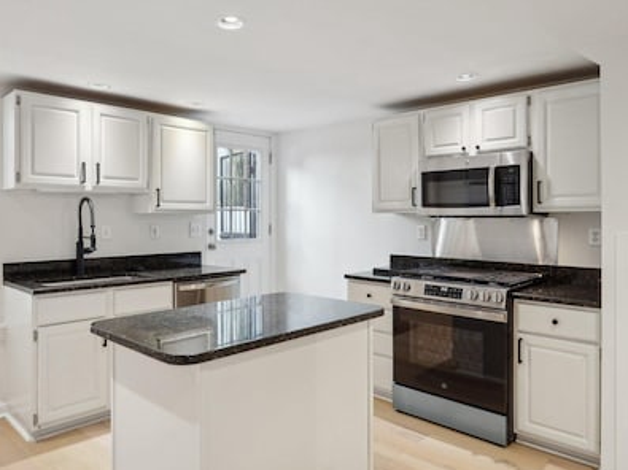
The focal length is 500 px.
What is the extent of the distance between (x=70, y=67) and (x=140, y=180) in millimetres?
1034

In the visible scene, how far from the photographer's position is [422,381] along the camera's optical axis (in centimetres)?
351

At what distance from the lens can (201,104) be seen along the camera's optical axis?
3.98 meters

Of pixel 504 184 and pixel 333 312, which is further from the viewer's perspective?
pixel 504 184

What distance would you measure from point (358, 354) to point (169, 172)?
7.78 feet

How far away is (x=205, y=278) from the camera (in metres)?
3.83

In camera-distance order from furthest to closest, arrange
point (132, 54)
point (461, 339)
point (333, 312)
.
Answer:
point (461, 339)
point (132, 54)
point (333, 312)

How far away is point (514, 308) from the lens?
123 inches

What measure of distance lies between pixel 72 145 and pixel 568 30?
3071 mm

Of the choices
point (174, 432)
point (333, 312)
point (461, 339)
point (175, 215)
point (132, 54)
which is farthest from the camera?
point (175, 215)

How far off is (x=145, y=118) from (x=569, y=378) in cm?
333

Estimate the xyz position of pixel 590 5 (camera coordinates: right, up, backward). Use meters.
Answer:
(1.18, 0.99, -2.19)

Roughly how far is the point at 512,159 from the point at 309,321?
202 centimetres

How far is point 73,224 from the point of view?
12.2 ft

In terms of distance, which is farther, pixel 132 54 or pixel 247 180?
pixel 247 180

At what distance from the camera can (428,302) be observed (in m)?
3.43

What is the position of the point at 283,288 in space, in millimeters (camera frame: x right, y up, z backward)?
(-343, -575, -5498)

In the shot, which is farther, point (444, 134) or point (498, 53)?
point (444, 134)

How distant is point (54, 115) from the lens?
3249 millimetres

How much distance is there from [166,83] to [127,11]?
124 centimetres

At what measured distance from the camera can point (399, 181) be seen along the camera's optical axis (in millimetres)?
3986

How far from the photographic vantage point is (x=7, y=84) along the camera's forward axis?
330 cm

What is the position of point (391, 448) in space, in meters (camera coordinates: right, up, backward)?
(0.46, -1.27, -3.10)
